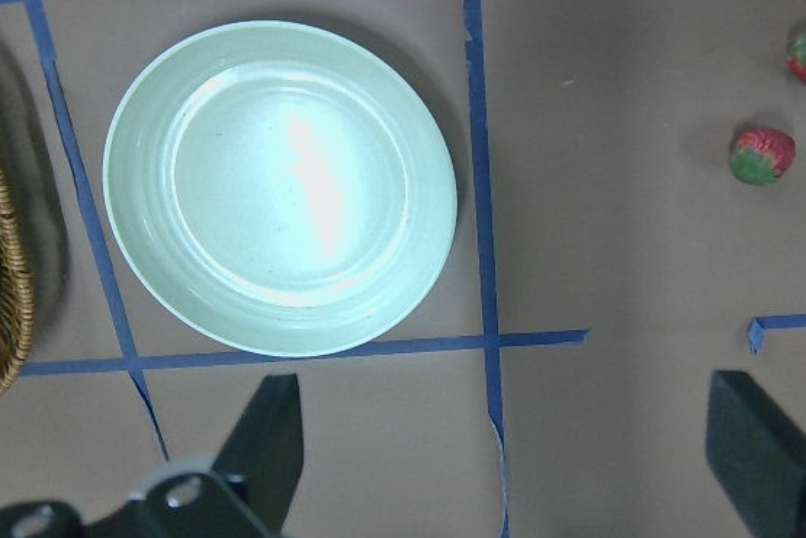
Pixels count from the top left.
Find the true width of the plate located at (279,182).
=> 7.7 inches.
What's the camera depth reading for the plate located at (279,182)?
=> 15.6 inches.
